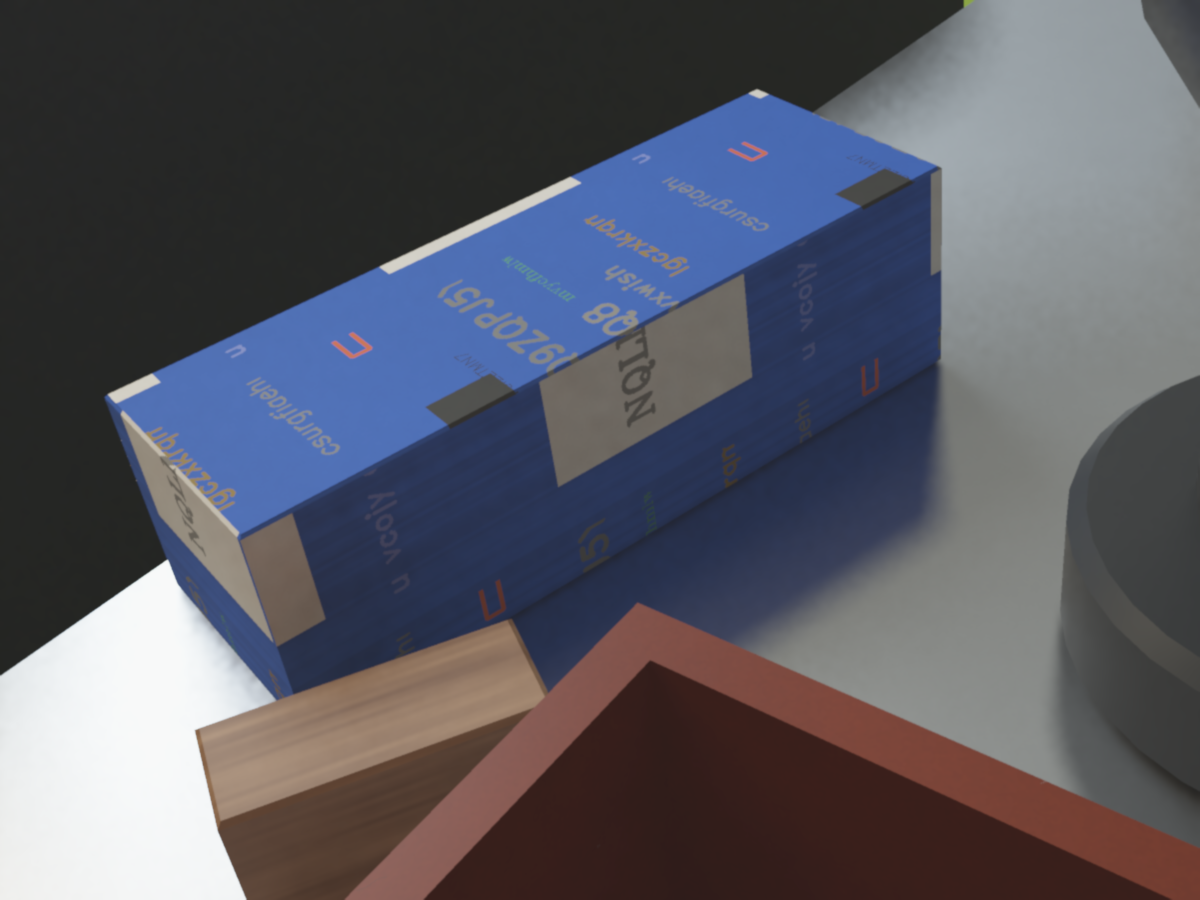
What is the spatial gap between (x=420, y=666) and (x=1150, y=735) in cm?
15.1

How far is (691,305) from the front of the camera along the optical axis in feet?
1.27

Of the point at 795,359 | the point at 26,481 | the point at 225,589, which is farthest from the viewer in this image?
the point at 26,481

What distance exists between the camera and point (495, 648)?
337 mm

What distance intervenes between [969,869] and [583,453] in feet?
0.68

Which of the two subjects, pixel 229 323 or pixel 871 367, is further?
pixel 229 323

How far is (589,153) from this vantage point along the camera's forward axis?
794 millimetres

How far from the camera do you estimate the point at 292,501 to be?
1.123 feet

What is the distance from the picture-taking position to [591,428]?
1.261ft

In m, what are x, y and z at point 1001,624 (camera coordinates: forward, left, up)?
(0.375, -0.094, -0.041)

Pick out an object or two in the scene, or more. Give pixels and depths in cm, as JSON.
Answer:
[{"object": "box", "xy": [535, 388], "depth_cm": 36.7}]

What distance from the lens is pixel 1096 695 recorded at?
1.136ft

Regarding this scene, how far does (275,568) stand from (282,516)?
1.3 centimetres

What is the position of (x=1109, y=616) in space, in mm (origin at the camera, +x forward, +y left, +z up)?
(330, -104, -34)

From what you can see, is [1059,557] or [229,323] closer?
[1059,557]

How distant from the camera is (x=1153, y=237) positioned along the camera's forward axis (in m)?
0.50

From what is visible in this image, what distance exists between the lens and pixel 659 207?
0.42 m

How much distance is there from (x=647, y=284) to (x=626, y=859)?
19.7 cm
